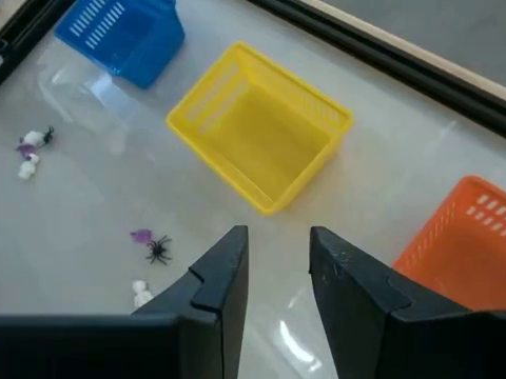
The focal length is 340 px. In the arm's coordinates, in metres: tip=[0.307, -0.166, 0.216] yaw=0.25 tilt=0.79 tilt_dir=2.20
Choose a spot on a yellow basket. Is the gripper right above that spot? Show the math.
Yellow basket: pixel (264, 127)
Where the gripper would land: (351, 291)
Offset right in the image ≈ -0.075 m
Offset up in the image ≈ 0.169 m
Image right, in the arm's axes = (cos(yaw), sin(yaw)) = (cos(0.25), sin(0.25)) = (0.969, 0.247)
Image up, in the arm's axes = (-sin(yaw), cos(yaw)) = (-0.247, 0.969)
Move = offset right × image right + offset up × image up = -0.075 × (0.969, 0.247) + 0.169 × (-0.247, 0.969) = (-0.114, 0.145) m
Goal = tip + move = (0.307, -0.166) + (-0.114, 0.145) = (0.193, -0.021) m
Length of the move = √((-0.114)² + 0.145²) = 0.184 m
Lined up (within 0.02 m)? 0.184 ≥ 0.02, so no
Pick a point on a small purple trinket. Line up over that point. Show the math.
Small purple trinket: pixel (142, 235)
Where the gripper would land: (351, 291)
Offset right in the image ≈ -0.219 m
Offset up in the image ≈ 0.064 m
Image right, in the arm's axes = (cos(yaw), sin(yaw)) = (cos(0.25), sin(0.25)) = (0.969, 0.247)
Image up, in the arm's axes = (-sin(yaw), cos(yaw)) = (-0.247, 0.969)
Move = offset right × image right + offset up × image up = -0.219 × (0.969, 0.247) + 0.064 × (-0.247, 0.969) = (-0.228, 0.008) m
Goal = tip + move = (0.307, -0.166) + (-0.228, 0.008) = (0.079, -0.158) m
Length of the move = √((-0.228)² + 0.008²) = 0.228 m
Lined up already (within 0.02 m)? 0.228 ≥ 0.02, so no
